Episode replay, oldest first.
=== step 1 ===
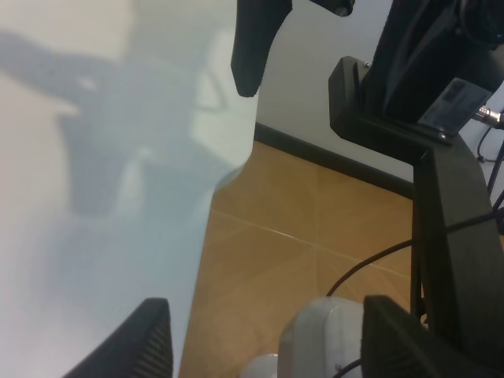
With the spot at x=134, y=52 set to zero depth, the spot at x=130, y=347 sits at -25.7 cm.
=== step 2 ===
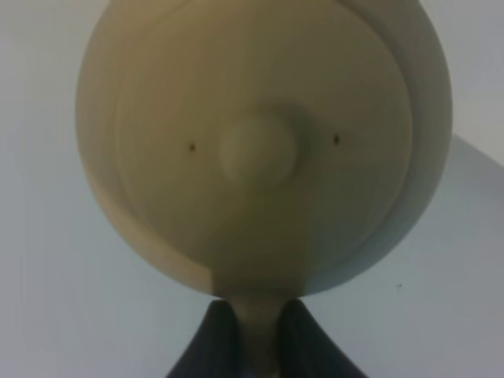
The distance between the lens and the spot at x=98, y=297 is 28.2 cm.
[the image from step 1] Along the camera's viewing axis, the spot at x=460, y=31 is 32.7 cm out.
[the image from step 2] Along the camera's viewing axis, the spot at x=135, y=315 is 28.5 cm out.
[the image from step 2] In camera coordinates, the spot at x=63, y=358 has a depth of 28.4 cm.
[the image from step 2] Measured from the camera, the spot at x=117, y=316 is 28.4 cm away.
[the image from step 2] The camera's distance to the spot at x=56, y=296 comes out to 27.6 cm.
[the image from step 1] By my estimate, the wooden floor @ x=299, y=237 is 121.9 cm from the camera.
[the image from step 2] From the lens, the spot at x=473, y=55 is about 24.3 cm away.
